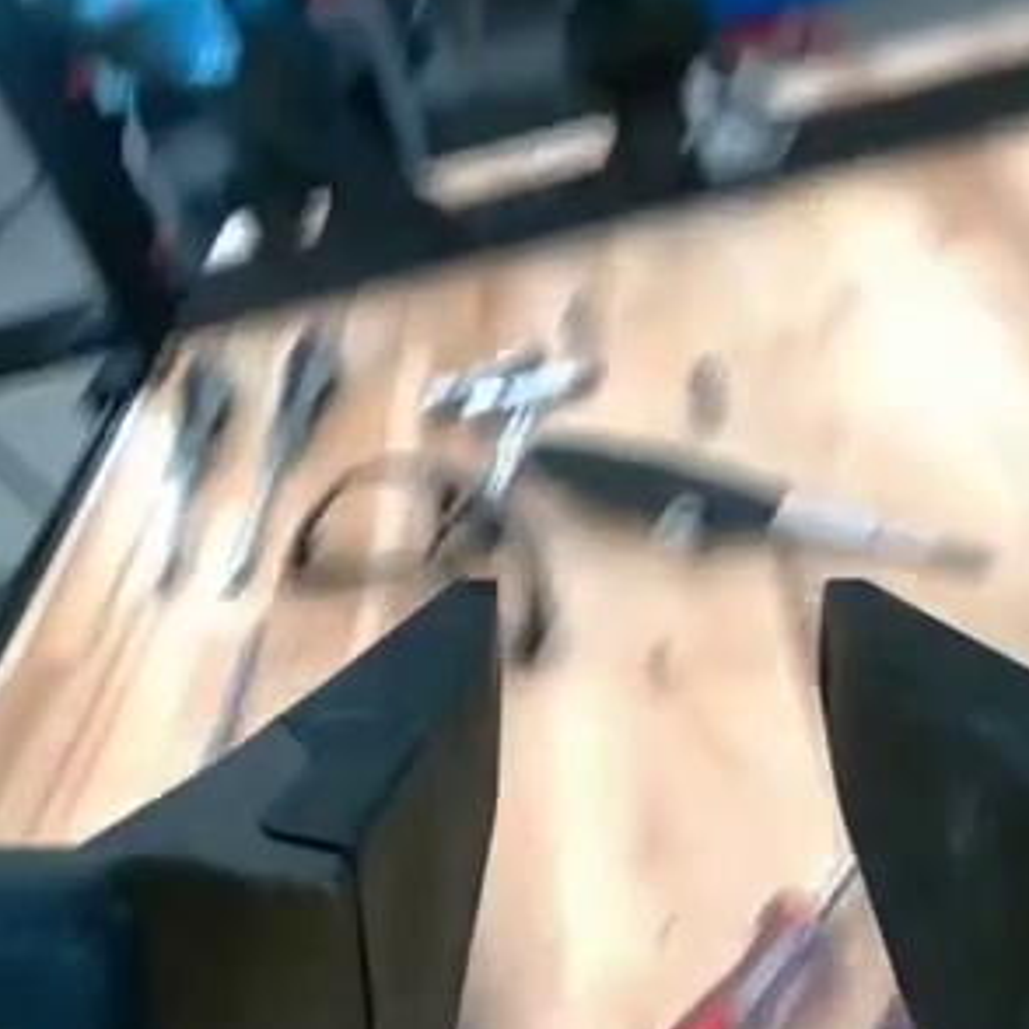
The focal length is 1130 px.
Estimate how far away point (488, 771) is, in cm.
9.5
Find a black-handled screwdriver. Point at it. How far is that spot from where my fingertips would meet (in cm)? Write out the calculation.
Where the fingertips would meet: at (667, 619), depth ≈ 10.9 cm
Black-handled screwdriver: at (712, 505), depth ≈ 46.3 cm
Forward = object depth − fingertip depth = 46.3 − 10.9 = 35.4 cm
Right of the fingertips ≈ 5.3 cm
Down from the fingertips ≈ 1.4 cm
Straight-line distance = √(forward² + right² + down²) = √(35.4² + 5.3² + 1.4²) = 35.8 cm
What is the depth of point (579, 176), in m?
0.783
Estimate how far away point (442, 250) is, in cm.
75.0
